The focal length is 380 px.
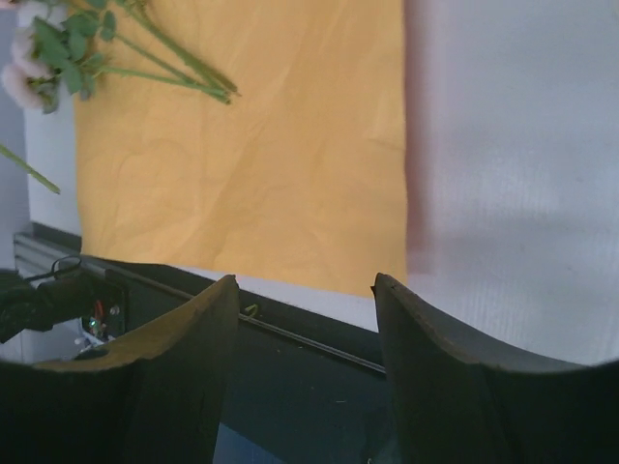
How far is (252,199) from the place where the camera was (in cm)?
37.2

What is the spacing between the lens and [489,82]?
0.802 ft

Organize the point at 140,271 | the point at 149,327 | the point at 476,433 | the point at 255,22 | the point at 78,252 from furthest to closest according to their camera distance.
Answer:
1. the point at 78,252
2. the point at 140,271
3. the point at 255,22
4. the point at 149,327
5. the point at 476,433

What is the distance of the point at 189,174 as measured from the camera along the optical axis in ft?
1.384

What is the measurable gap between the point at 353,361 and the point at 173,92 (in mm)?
343

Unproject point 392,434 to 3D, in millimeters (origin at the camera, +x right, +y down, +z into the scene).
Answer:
(68, 164, 311)

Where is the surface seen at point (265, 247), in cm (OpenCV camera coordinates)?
(-4.3, 1.0, 36.0)

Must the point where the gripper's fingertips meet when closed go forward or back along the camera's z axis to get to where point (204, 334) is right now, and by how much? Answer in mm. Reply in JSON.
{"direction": "back", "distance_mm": 50}

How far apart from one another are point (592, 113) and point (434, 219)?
0.362 ft

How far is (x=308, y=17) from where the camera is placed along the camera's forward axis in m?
0.315

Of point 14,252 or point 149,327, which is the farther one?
point 14,252

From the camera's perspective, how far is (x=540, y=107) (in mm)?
230

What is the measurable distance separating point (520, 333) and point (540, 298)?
27 millimetres

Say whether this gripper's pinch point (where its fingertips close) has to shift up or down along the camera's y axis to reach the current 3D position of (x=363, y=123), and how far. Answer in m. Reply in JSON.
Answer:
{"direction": "up", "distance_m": 0.101}

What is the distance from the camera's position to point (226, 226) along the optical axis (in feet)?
1.292

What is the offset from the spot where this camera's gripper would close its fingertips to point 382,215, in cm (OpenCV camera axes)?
(5.2, -3.3, 11.7)

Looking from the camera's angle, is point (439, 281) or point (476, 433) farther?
point (439, 281)

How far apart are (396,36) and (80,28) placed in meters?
0.465

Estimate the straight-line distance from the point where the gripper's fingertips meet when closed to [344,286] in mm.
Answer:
151

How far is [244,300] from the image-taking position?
400mm

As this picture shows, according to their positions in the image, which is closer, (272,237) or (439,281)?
(439,281)

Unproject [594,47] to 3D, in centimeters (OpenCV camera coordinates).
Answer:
(16.1, -10.8, 21.3)

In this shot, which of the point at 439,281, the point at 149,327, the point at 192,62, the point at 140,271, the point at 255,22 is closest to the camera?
the point at 149,327

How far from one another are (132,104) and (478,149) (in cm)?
41.0

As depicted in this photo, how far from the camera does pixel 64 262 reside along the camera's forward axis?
61.6 centimetres

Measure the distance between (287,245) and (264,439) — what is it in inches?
8.39

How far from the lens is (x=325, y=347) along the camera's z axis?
0.346 m
